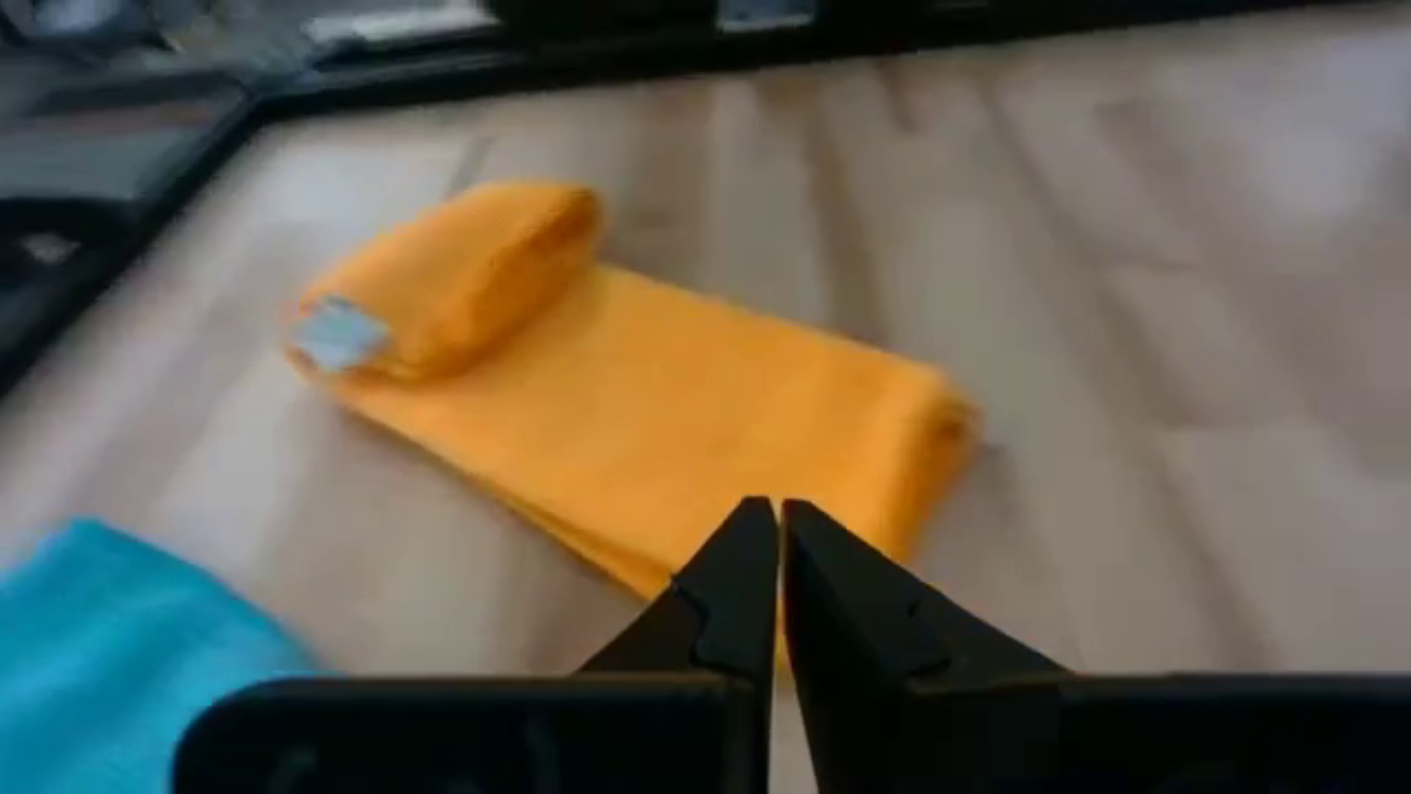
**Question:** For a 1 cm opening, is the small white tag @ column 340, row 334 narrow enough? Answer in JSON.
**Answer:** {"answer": false}

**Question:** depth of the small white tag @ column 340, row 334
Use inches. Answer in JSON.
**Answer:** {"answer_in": 9.3}

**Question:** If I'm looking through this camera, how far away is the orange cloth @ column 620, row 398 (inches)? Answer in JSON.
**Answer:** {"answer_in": 9.1}

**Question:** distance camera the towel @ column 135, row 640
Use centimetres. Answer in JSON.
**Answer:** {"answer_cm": 18.9}

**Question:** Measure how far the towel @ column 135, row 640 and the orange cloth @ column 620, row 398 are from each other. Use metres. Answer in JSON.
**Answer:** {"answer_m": 0.147}

